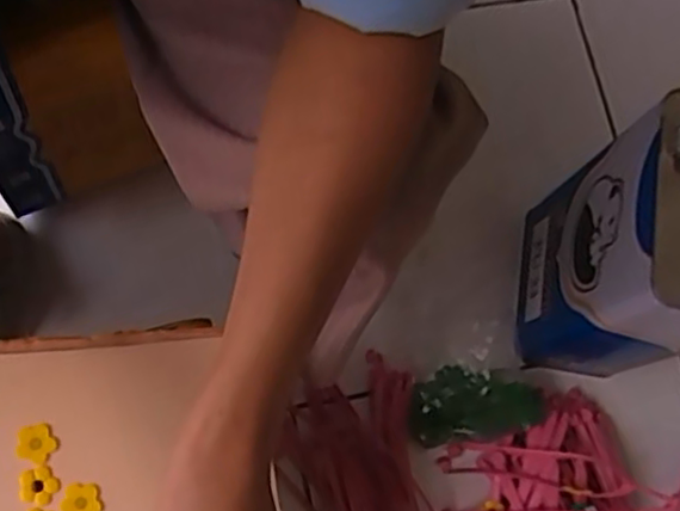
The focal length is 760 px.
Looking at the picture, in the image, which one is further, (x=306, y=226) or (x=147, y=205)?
(x=147, y=205)

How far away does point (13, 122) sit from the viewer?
0.541 metres

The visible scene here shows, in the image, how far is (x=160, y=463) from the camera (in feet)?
1.483

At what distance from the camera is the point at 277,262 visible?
0.286 m

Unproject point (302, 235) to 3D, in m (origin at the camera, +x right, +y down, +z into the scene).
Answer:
(-0.015, -0.007, 0.289)

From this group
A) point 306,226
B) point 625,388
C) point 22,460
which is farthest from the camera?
point 625,388

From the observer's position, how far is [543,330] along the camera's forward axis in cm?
72.3

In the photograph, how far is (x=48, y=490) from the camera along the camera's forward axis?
16.91 inches

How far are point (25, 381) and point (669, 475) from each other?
59.0 centimetres

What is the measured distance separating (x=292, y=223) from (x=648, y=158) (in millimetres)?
391

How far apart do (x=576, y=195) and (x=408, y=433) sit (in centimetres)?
25.7

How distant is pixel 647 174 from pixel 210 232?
36.1 centimetres

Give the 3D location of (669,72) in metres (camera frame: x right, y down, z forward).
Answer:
(0.448, -0.248, 1.152)

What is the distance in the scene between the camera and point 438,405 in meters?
0.692

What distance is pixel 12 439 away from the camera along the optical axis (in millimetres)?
433

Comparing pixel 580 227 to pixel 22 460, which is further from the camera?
pixel 580 227

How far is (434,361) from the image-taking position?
68.4cm

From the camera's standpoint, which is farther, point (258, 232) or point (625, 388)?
point (625, 388)

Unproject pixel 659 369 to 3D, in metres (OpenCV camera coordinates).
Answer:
(0.307, 0.115, 0.785)

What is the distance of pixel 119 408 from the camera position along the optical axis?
1.498ft

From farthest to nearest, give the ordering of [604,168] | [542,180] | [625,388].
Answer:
[542,180], [625,388], [604,168]

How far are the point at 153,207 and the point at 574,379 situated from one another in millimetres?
438

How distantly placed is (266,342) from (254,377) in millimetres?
14
